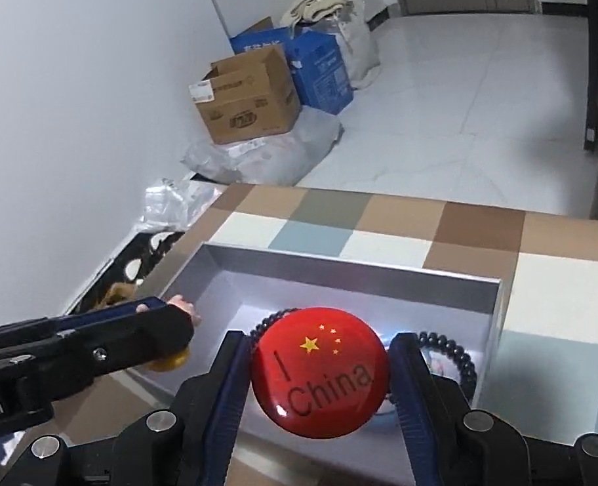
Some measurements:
The depth of the glossy round red badge @ (x=321, y=380) is 11 cm.
From where the picture was taken, point (x=338, y=70) is about 133 cm away.
The z-distance from the camera to point (x=374, y=248) is 29 cm.
The estimated depth of point (x=494, y=438) from the camera is 7 cm.
The distance separating the glossy round red badge @ (x=321, y=380) and point (x=338, y=70) is roughly 139 cm.
From the viewpoint of this photo, point (x=6, y=200) is 79 cm away.
The estimated depth of point (x=169, y=271) from the camera is 35 cm.
